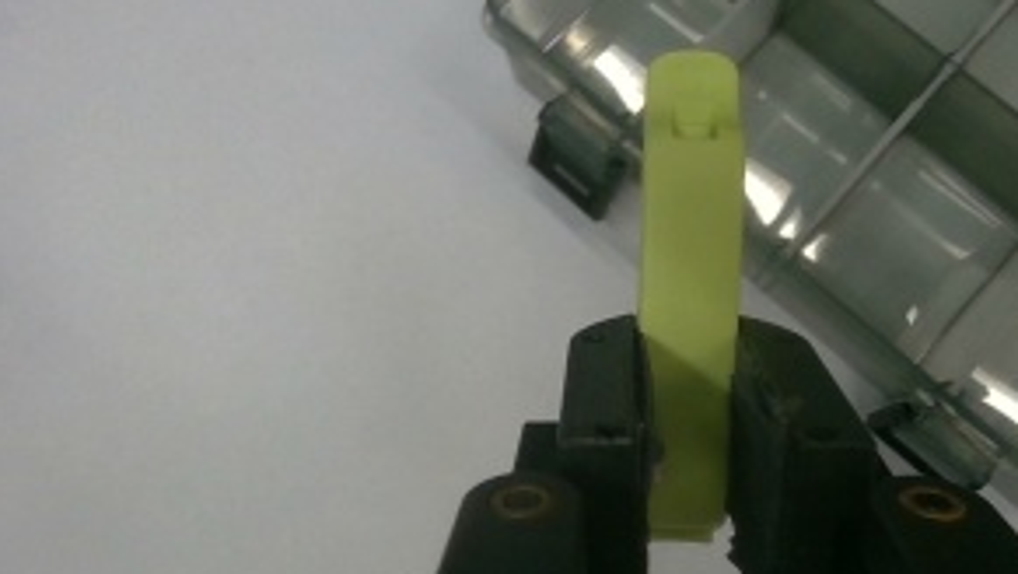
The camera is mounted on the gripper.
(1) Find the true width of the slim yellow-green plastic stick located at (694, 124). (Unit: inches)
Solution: 0.4in
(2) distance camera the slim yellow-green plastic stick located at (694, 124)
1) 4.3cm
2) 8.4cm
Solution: 2
